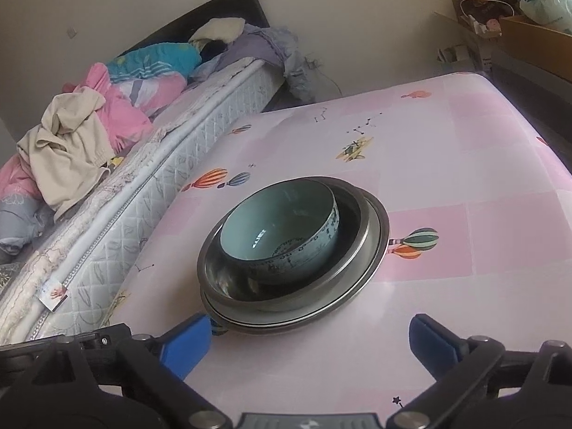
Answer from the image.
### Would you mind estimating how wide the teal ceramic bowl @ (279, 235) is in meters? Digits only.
0.112

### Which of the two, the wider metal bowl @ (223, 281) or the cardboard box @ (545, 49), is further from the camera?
cardboard box

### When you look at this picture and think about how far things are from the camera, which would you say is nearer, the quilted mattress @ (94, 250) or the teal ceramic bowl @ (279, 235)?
teal ceramic bowl

